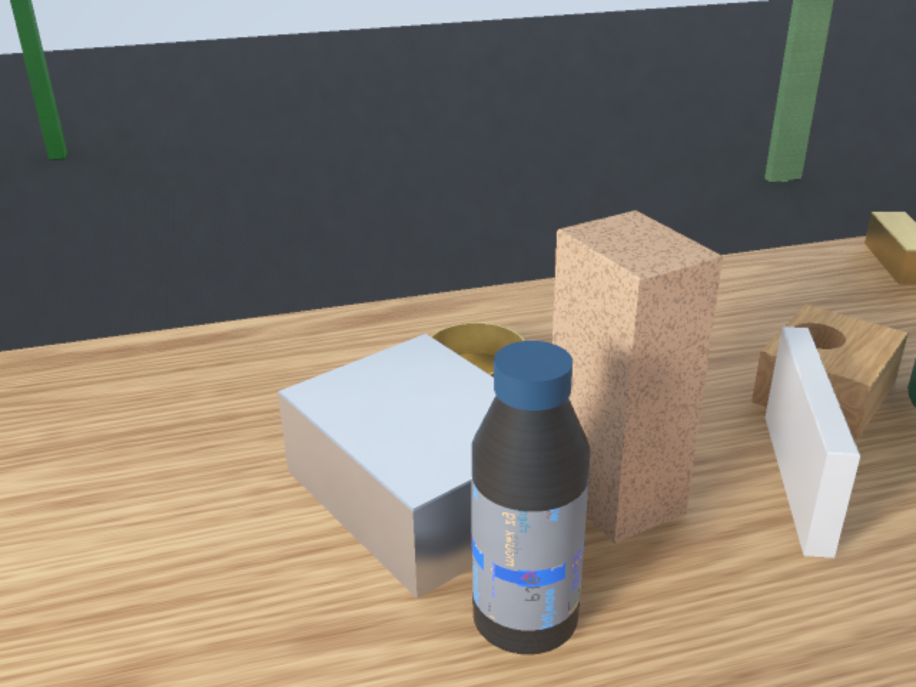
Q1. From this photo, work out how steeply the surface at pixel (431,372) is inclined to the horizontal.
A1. About 0 deg

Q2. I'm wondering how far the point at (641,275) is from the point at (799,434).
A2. About 14.6 cm

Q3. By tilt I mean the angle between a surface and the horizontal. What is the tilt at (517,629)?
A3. About 89 deg

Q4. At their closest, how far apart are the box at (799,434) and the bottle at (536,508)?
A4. About 11.7 cm

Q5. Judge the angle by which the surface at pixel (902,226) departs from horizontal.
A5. About 0 deg

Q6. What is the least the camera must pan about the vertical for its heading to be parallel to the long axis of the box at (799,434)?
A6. About 7 deg

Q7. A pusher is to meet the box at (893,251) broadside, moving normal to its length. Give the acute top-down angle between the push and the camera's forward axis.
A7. About 88 deg

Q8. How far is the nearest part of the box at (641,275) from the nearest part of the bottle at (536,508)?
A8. About 4.0 cm

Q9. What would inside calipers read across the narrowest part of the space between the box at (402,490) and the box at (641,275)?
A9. About 0.6 cm

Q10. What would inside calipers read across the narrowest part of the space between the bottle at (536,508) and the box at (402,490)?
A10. About 1.3 cm

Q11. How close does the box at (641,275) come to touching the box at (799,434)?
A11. About 5.4 cm

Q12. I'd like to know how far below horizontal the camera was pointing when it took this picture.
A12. About 30 deg

